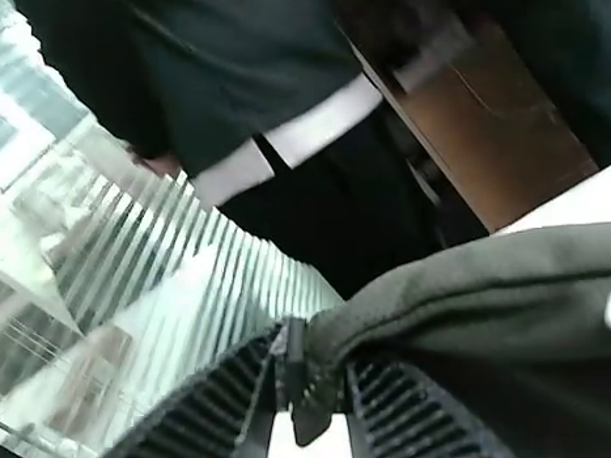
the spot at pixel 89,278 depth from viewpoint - 978 millimetres.
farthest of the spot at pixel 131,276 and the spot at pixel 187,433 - The spot at pixel 131,276.
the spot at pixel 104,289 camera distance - 989 millimetres.
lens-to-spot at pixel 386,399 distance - 104 millimetres.
